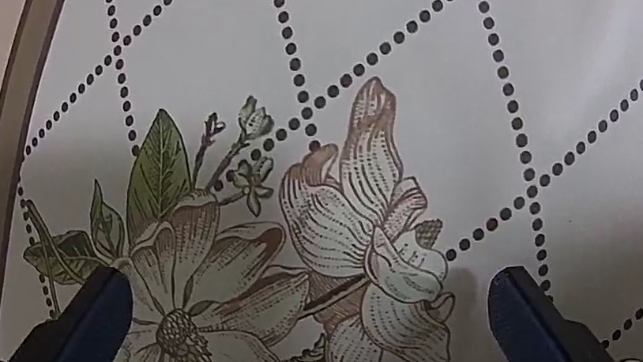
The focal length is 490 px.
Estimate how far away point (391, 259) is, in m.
0.133
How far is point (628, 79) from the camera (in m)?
0.120
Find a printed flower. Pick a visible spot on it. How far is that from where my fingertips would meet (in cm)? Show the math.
Where the fingertips would meet: at (306, 260), depth ~ 13.1 cm
Printed flower: at (350, 212), depth ~ 13.6 cm
Ahead = object depth - fingertip depth = 13.6 - 13.1 = 0.5 cm
Right of the fingertips ~ 1.2 cm
Down from the fingertips ~ -1.3 cm
Distance = sqrt(ahead**2 + right**2 + down**2) = sqrt(0.5**2 + 1.2**2 + (-1.3)**2) = 1.8 cm
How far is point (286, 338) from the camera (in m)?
0.141
